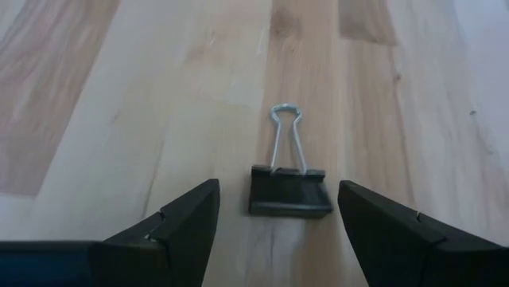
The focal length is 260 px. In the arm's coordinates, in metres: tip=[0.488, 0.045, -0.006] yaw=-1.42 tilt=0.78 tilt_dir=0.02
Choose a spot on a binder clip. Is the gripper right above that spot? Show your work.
Binder clip: pixel (289, 190)
Where the gripper would land: (279, 190)
Offset right in the image ≈ 0.005 m
Offset up in the image ≈ 0.000 m
Image right, in the arm's axes = (cos(yaw), sin(yaw)) = (cos(-1.42), sin(-1.42)) = (0.150, -0.989)
Image up, in the arm's axes = (-sin(yaw), cos(yaw)) = (0.989, 0.150)
Move = offset right × image right + offset up × image up = 0.005 × (0.150, -0.989) + 0.000 × (0.989, 0.150) = (0.001, -0.005) m
Target = tip + move = (0.488, 0.045) + (0.001, -0.005) = (0.489, 0.040) m
Distance to move = √(0.001² + (-0.005)²) = 0.005 m
Lined up (within 0.02 m)? 0.005 < 0.02, so yes
